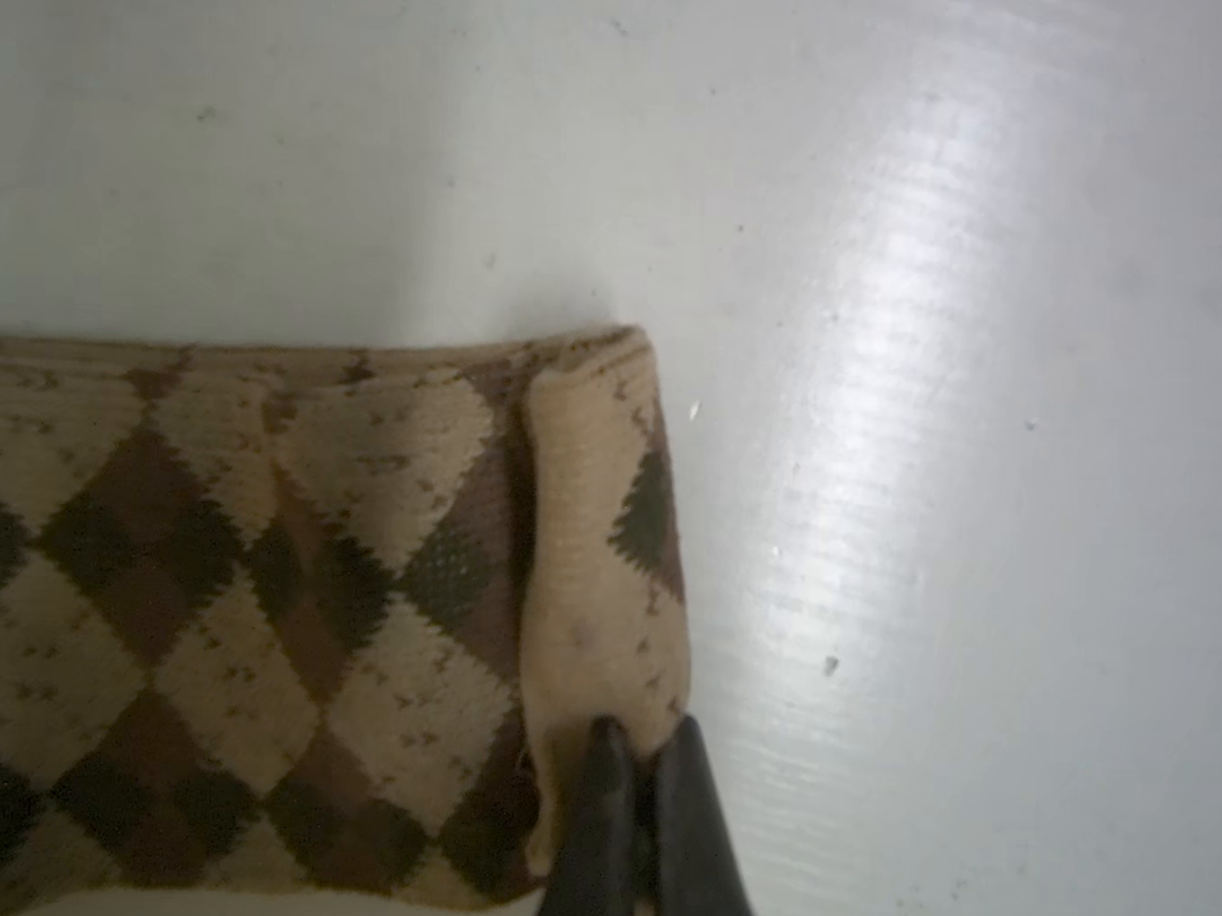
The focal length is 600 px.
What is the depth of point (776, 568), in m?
0.106
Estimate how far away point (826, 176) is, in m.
0.101
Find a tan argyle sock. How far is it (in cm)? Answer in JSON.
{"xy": [220, 617], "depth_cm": 9.7}
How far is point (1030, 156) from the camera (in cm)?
10.2
